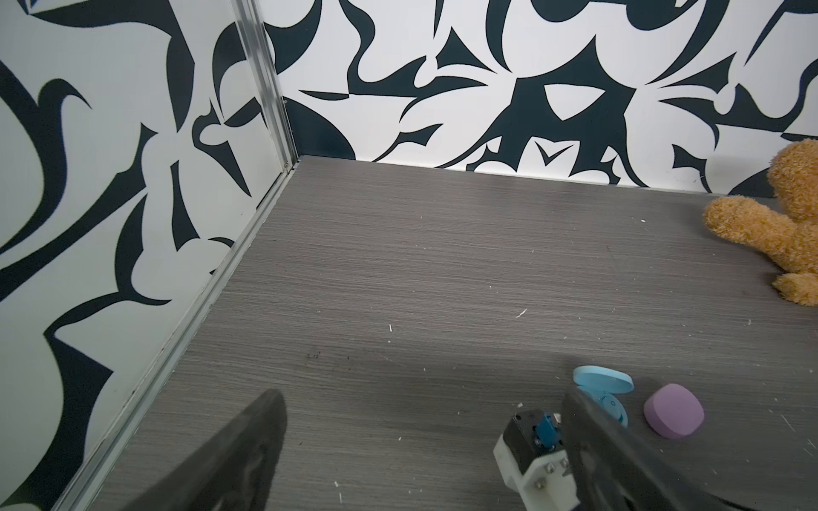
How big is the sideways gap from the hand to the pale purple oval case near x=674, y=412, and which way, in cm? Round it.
right by 28
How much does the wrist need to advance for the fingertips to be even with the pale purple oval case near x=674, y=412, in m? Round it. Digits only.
0.14
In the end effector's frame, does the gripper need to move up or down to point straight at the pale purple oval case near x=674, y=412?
down
